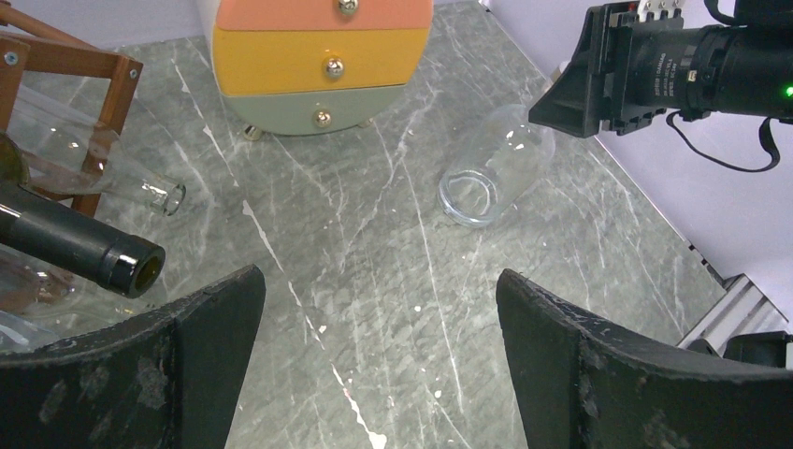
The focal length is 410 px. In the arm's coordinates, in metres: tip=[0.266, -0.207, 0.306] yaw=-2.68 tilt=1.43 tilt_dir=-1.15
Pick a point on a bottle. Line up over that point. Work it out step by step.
Bottle: pixel (70, 145)
Going straight down, the gripper lands at: (296, 392)
Gap right in the picture: about -0.194 m
Gap up in the picture: about 0.131 m
Picture right, in the arm's axes = (cos(yaw), sin(yaw)) = (cos(-2.68), sin(-2.68)) = (-0.895, -0.445)
Picture up, in the arm's axes = (-sin(yaw), cos(yaw)) = (0.445, -0.895)
Move = gap right * picture right + gap up * picture up = -0.194 * (-0.895, -0.445) + 0.131 * (0.445, -0.895) = (0.232, -0.031) m
Goal = tip + move = (0.266, -0.207) + (0.232, -0.031) = (0.498, -0.238) m
Length of the move = sqrt(0.232^2 + (-0.031)^2) = 0.234 m
Lined up to begin with (within 0.02 m)? 0.234 >= 0.02, so no
